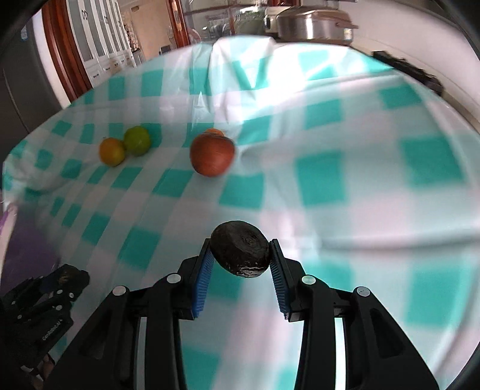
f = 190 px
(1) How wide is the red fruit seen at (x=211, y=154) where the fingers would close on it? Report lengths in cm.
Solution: Something like 6.4 centimeters.
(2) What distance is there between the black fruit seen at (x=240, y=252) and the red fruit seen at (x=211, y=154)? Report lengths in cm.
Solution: That's roughly 16.6 centimeters.
